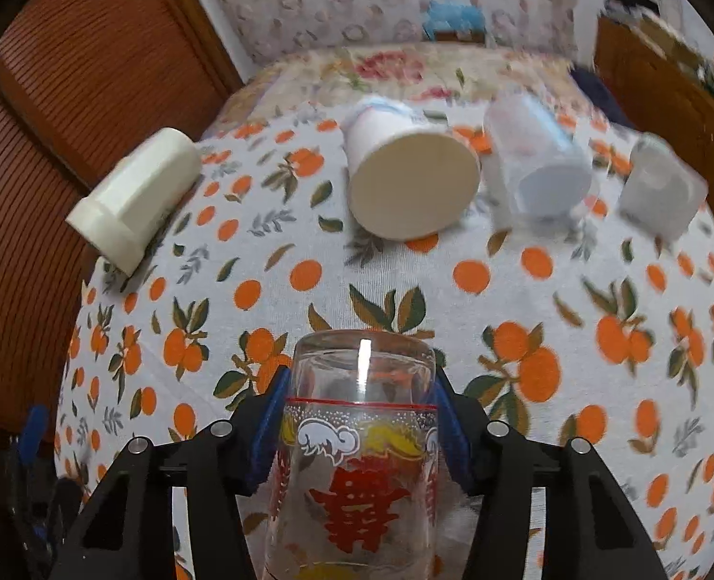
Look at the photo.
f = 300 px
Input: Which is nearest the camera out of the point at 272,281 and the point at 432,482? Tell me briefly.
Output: The point at 432,482, it seems.
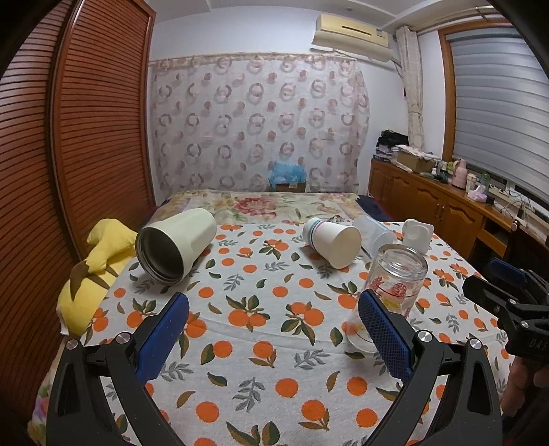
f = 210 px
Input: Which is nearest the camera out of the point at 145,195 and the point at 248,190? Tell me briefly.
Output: The point at 145,195, it seems.
